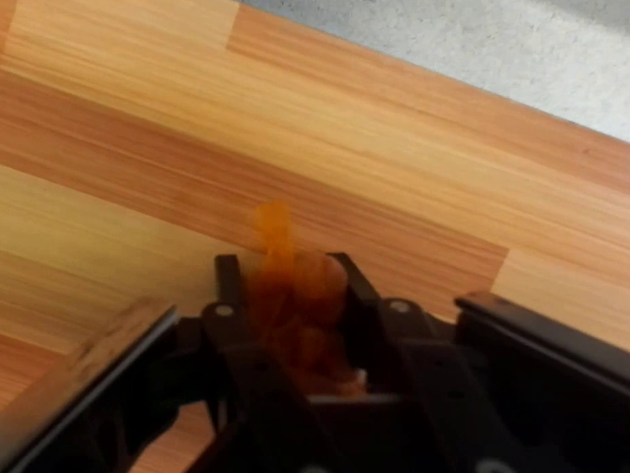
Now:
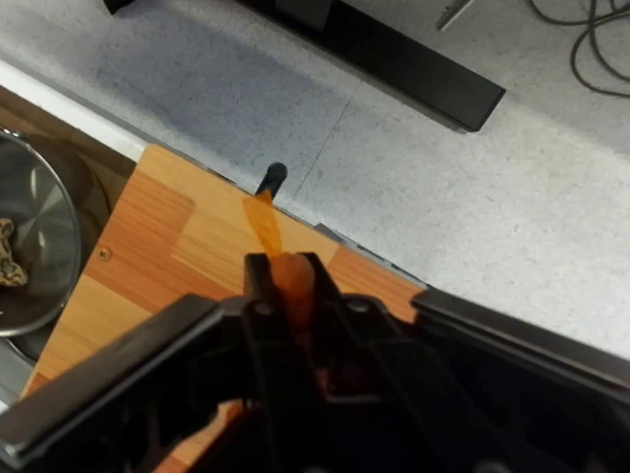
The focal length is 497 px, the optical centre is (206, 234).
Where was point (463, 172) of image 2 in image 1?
[377, 41]
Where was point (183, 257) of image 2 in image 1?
[19, 66]
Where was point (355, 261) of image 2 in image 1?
[265, 22]
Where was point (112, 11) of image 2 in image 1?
out of view
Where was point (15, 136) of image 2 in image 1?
out of view
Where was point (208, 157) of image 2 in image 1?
hidden
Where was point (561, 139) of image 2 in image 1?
out of view
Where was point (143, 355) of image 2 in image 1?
on the gripper
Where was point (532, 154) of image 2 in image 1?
[443, 10]
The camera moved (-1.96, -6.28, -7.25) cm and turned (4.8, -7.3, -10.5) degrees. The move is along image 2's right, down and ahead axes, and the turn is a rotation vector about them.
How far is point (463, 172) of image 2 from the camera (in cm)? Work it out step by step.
In image 1: (377, 41)
Lens distortion: small
Without the rotation = (377, 41) rotated by (-4.8, 7.3, 10.5) degrees = (476, 119)
Disparity in y = 119 − 172 = -53 px
Pixels from centre = 119 − 234 = -115 px
Depth = (focal length × move down − pixels from centre × move ahead) ÷ disparity = (497 × (-6.28) − (-115) × (-7.25)) ÷ (-53) = (-3121.16 − 833.75) ÷ (-53) = -3954.91 ÷ (-53) = 74.6 cm
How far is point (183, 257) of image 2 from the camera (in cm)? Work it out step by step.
In image 1: (19, 66)
Lens distortion: small
Without the rotation = (19, 66) rotated by (-4.8, 7.3, 10.5) degrees = (119, 92)
Disparity in y = 92 − 257 = -165 px
Pixels from centre = 92 − 234 = -142 px
Depth = (focal length × move down − pixels from centre × move ahead) ÷ disparity = (497 × (-6.28) − (-142) × (-7.25)) ÷ (-165) = (-3121.16 − 1029.5) ÷ (-165) = -4150.66 ÷ (-165) = 25.2 cm
